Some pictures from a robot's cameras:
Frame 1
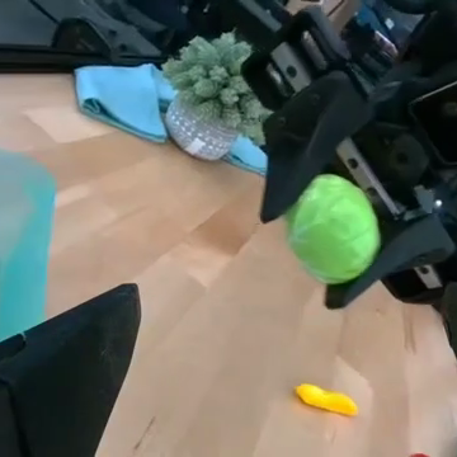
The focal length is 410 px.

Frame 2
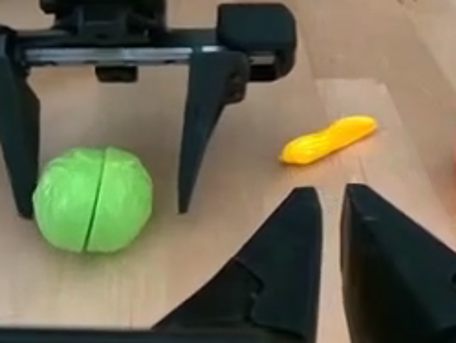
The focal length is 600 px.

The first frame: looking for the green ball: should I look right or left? right
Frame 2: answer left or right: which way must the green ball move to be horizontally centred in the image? right
